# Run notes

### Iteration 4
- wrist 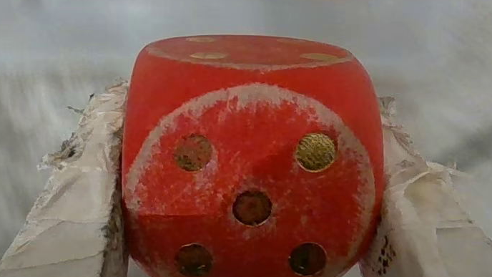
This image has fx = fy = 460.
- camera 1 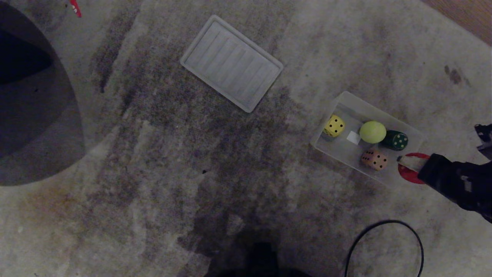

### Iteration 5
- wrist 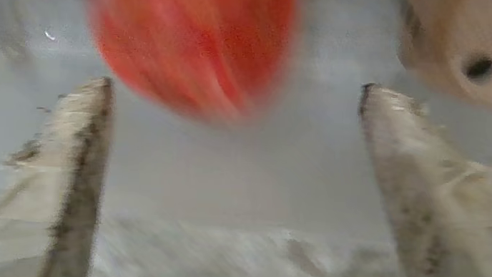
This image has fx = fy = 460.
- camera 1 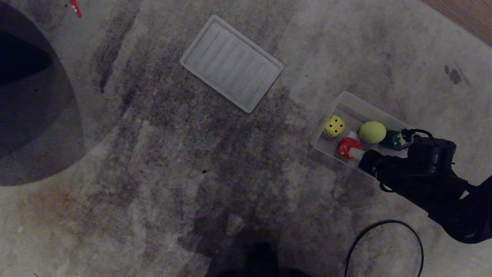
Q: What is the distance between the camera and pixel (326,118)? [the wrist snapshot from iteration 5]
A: 7.7 inches, roughly.
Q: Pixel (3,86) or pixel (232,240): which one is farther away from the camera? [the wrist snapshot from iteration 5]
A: The more distant is pixel (232,240).
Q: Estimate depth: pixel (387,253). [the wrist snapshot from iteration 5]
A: It's 9.2 inches away.
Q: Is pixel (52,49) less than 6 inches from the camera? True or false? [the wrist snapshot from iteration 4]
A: false
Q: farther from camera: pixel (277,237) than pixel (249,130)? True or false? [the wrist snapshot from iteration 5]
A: true
